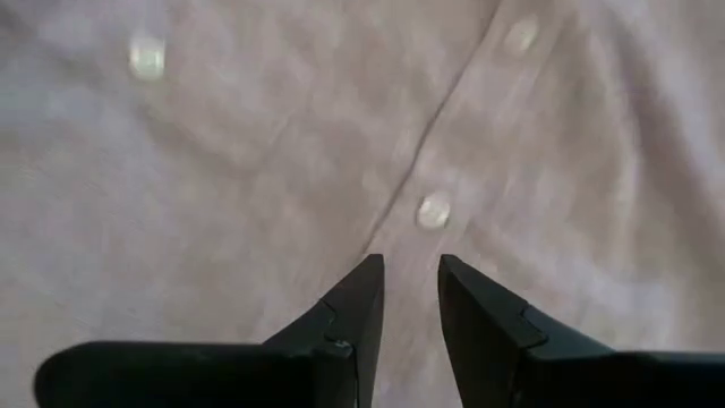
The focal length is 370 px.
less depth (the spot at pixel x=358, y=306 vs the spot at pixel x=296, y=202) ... The spot at pixel x=358, y=306
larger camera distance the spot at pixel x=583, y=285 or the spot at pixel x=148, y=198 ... The spot at pixel x=583, y=285
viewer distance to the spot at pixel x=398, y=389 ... 5.9 in
